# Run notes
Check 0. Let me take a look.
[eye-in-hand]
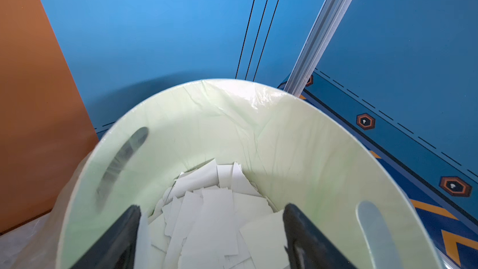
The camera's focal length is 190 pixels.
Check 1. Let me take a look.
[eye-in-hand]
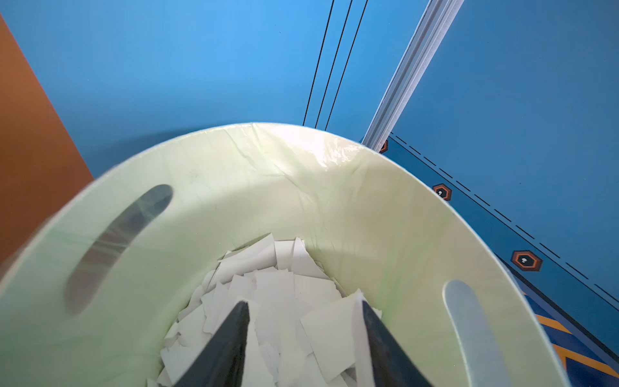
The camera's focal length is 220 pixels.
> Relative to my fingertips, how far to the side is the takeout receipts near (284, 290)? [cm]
Left: 2.6 centimetres
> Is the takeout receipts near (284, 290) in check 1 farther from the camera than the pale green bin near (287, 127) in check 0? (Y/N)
Y
